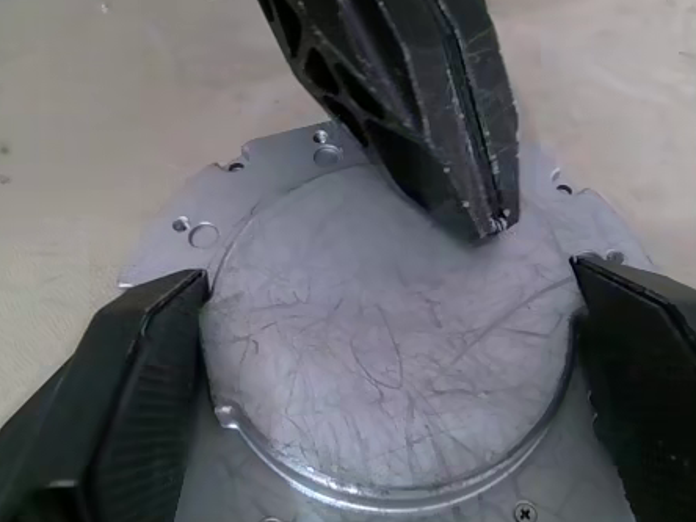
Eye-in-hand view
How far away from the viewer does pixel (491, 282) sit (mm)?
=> I'd say 98 millimeters.
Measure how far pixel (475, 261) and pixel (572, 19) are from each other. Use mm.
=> Just about 125 millimeters.
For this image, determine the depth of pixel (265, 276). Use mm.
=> 100 millimeters or so.
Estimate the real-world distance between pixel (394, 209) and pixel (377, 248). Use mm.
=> The distance is about 8 millimeters.
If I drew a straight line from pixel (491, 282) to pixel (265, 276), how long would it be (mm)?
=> It comes to 36 millimeters.
